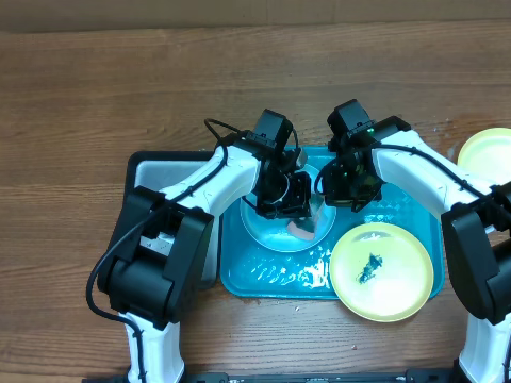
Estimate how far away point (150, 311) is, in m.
0.505
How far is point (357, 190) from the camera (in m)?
0.800
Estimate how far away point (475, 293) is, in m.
0.499
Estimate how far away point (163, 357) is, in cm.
60.7
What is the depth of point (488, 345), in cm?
58.1
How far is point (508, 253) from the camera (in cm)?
50.8
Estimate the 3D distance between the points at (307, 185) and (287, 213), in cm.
6.2
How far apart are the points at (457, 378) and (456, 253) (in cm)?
31.7
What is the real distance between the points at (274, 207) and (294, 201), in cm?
4.1
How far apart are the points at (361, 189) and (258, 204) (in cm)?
18.6
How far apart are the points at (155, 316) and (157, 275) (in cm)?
4.5
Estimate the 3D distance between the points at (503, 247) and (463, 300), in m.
0.073
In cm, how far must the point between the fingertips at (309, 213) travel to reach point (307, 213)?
2.5
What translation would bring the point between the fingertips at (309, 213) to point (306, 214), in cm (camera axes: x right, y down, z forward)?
-0.7, 0.1, -3.1
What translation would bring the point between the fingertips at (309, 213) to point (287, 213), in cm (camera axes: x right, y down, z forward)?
-4.1, -0.3, -7.3
